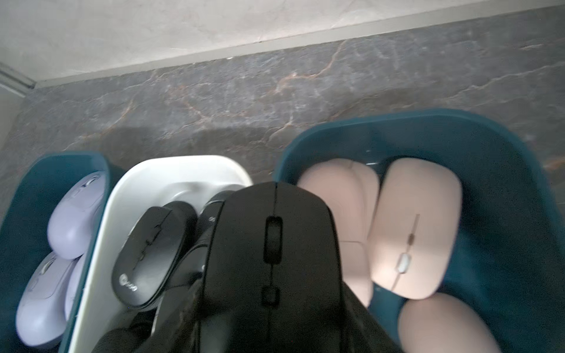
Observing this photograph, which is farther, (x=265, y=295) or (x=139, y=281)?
(x=139, y=281)

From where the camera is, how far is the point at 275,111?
0.825ft

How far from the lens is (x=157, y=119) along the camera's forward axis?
30.4 centimetres

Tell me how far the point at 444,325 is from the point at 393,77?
0.218 m

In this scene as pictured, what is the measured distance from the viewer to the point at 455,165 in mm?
162

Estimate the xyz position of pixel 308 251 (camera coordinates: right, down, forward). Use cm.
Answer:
(1.4, 2.7, 7.8)

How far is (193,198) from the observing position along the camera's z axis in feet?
0.800

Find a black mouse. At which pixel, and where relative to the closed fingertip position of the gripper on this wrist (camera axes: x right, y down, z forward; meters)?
(272, 260), offset (0.000, -0.021, -0.019)

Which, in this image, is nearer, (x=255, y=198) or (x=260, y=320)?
(x=260, y=320)

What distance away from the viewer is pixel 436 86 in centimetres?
20.7

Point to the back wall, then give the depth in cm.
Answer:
(213, 25), 29.5 cm

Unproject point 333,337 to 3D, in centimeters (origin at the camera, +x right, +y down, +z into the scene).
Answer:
(2.1, 5.0, 6.6)

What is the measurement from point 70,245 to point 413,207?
0.374m

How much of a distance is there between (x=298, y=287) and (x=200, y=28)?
0.359 metres

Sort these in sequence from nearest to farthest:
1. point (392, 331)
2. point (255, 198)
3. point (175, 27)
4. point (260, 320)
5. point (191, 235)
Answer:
1. point (260, 320)
2. point (255, 198)
3. point (392, 331)
4. point (191, 235)
5. point (175, 27)

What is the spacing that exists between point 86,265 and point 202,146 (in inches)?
6.45

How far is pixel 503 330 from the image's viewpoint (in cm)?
13.5

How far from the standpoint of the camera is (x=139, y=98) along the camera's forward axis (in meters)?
0.329

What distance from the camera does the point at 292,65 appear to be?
262 mm
